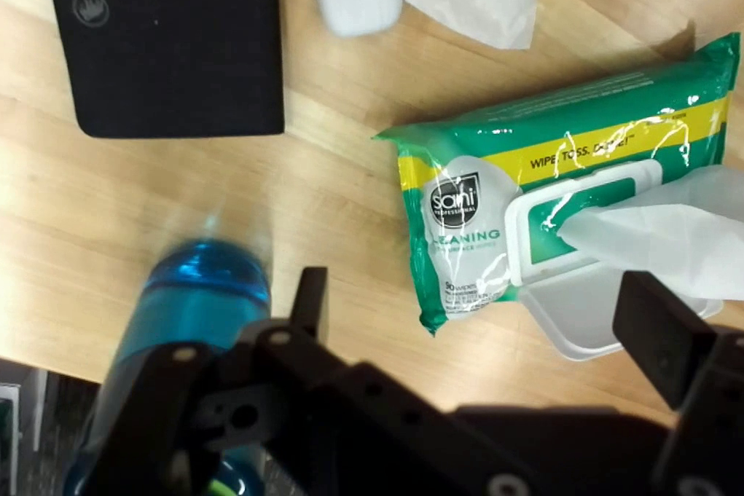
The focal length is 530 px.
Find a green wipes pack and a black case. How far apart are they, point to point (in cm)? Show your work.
Green wipes pack: at (484, 156), depth ≈ 32.2 cm
Black case: at (170, 34), depth ≈ 29.9 cm
Difference across the image ≈ 19.2 cm
Depth difference = 32.2 - 29.9 = 2.3 cm
Distance = √(difference across the image² + depth difference²) = √(19.2² + 2.3²) = 19.3 cm
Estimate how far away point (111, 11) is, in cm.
29.0
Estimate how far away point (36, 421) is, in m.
1.261
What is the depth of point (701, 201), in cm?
31.3
